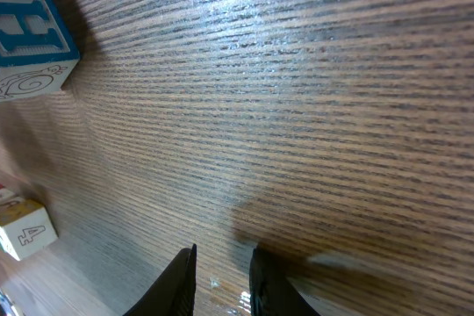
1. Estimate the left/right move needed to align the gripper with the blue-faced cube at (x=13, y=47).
For the fingers to line up with the blue-faced cube at (x=13, y=47), the hand should shift 7 centimetres to the left.
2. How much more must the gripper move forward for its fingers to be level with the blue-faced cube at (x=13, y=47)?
The blue-faced cube at (x=13, y=47) lies ahead of the gripper tips, along the gripper axis, by 3 centimetres.
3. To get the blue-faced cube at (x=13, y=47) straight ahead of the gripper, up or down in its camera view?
For the fingers to point right at the blue-faced cube at (x=13, y=47), the wrist-cam view says move up.
